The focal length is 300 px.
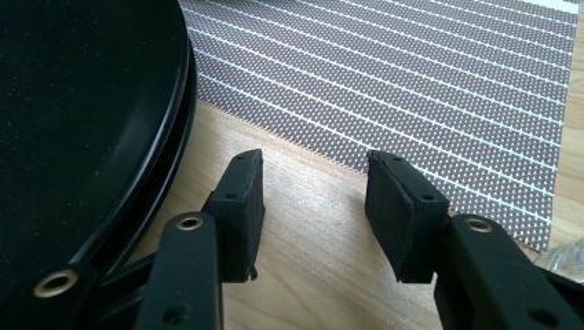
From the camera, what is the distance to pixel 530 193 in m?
0.112

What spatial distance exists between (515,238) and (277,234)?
83 millimetres

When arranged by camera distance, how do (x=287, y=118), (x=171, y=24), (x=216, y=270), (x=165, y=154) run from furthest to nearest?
(x=287, y=118) → (x=171, y=24) → (x=165, y=154) → (x=216, y=270)

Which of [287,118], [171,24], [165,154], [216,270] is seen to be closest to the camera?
[216,270]

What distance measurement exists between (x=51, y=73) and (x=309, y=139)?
10.7 centimetres

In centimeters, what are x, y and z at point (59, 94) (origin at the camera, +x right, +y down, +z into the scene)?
(-8.9, -2.7, 11.5)

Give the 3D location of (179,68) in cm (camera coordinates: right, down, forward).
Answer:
(-3.5, -3.0, 9.3)

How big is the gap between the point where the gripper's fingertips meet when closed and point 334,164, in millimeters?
13

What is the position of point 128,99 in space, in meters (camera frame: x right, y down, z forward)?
(-0.060, -0.024, 0.110)

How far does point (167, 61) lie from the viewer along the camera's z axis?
0.336ft

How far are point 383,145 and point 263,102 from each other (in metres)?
0.056

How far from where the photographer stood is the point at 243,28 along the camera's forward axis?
0.530ft

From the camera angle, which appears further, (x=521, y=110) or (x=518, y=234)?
(x=521, y=110)

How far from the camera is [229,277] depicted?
7.3 cm

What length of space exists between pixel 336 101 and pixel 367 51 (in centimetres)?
3.7

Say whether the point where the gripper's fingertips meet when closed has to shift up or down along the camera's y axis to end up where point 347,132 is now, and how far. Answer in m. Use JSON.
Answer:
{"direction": "up", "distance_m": 0.020}

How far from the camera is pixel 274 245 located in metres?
0.104

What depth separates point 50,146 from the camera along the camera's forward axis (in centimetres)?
10.4

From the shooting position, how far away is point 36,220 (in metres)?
0.092

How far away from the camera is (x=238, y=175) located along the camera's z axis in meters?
0.080

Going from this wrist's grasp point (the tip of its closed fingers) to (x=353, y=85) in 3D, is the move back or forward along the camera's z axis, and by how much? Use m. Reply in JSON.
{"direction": "forward", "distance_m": 0.027}

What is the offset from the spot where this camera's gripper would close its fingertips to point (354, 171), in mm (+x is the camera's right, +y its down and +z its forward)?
(16, -4, 5)

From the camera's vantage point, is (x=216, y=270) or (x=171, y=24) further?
(x=171, y=24)

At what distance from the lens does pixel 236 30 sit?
0.526ft

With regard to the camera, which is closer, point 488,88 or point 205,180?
point 205,180

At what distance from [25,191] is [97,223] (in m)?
0.047

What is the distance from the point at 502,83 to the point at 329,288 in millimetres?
125
